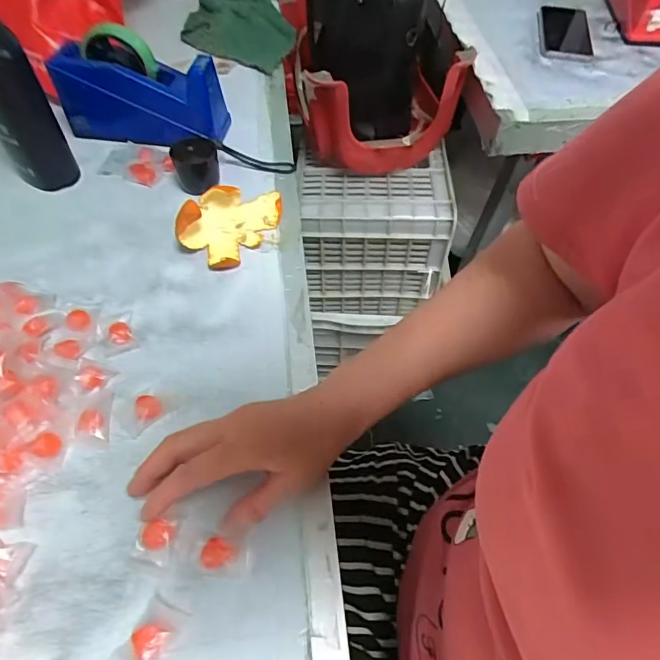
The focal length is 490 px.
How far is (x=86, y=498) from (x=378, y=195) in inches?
25.12

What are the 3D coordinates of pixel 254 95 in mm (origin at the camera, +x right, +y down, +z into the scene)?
(-113, -353, 732)

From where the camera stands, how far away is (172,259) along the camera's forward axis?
529 mm

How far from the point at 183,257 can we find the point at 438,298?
287 mm

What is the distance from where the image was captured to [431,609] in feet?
1.11

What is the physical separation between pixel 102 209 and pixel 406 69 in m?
0.53

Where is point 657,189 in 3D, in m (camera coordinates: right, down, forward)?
(0.145, -0.062, 0.215)

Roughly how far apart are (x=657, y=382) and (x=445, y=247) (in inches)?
27.19

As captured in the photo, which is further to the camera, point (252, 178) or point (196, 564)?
point (252, 178)

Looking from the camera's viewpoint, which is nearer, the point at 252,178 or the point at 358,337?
the point at 252,178

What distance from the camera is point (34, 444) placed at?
14.86 inches

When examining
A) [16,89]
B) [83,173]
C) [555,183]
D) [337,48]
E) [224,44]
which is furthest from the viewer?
[224,44]

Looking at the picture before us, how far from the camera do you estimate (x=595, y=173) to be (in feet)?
0.81

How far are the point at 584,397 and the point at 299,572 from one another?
9.79 inches

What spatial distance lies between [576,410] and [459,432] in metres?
0.96

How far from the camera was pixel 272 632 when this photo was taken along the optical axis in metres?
0.33

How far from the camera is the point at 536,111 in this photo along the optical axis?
66.8 centimetres

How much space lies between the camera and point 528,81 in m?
0.72

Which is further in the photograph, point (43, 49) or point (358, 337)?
point (358, 337)

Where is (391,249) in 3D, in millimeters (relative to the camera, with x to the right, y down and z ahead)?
(107, -140, 848)

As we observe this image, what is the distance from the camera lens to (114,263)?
528mm

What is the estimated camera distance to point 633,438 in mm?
171

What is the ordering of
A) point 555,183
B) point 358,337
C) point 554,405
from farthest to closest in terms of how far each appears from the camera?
point 358,337 > point 555,183 > point 554,405
